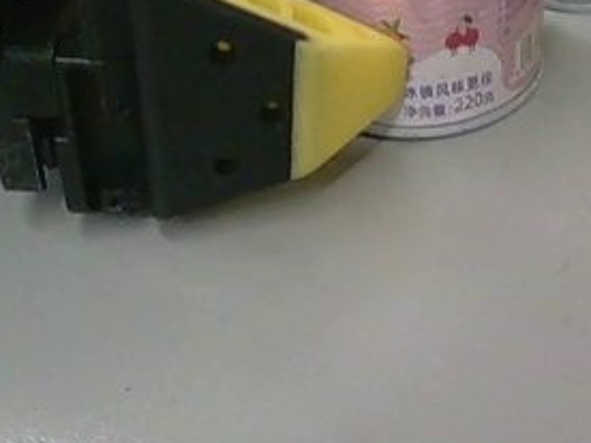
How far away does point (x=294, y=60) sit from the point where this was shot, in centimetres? 20 cm or so.
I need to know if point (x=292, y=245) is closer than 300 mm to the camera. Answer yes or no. Yes.
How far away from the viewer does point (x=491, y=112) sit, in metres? Its depth is about 0.23 m.
